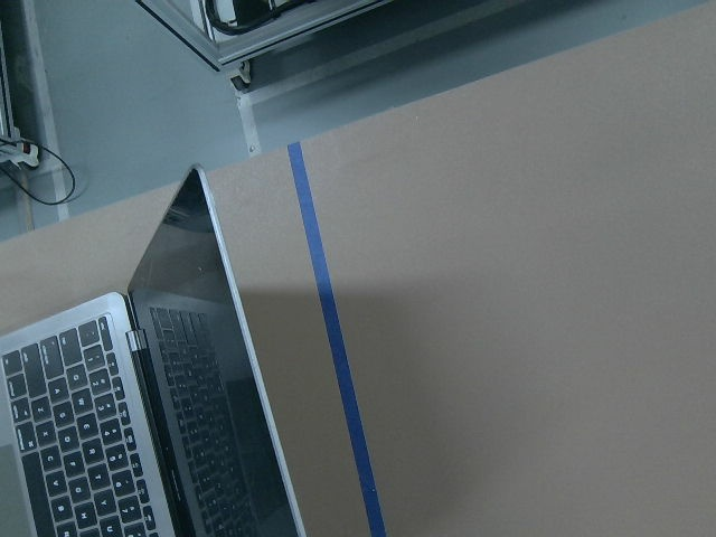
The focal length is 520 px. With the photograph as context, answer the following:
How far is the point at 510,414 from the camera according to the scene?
0.327 m

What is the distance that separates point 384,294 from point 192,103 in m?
1.183

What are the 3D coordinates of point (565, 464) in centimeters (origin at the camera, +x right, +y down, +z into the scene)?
(12.7, 11.8, 31.6)

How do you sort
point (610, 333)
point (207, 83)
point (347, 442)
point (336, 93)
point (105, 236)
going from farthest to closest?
point (207, 83) > point (336, 93) > point (105, 236) > point (347, 442) > point (610, 333)

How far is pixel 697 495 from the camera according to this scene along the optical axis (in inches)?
11.67

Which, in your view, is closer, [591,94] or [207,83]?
[591,94]

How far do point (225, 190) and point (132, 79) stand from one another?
1.232 meters

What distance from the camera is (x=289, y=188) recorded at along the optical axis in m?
0.379

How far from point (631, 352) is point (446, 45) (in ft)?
3.325

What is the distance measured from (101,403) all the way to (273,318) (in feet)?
0.468

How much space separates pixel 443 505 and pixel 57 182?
148.4cm

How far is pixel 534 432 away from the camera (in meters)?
0.323

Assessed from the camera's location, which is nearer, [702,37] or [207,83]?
[702,37]

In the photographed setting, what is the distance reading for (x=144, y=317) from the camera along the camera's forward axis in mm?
383

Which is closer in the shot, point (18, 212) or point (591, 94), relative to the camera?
point (591, 94)

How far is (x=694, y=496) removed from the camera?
297 millimetres

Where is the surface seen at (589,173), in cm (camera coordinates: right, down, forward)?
(14.6, -6.1, 32.7)

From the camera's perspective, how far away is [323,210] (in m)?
0.372

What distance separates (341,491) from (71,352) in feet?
0.745

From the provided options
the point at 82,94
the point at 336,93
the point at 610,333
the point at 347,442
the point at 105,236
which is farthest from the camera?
the point at 82,94

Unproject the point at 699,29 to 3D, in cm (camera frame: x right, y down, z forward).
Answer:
(21.1, -14.9, 31.7)

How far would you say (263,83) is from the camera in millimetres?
1292

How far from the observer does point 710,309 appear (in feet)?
0.993
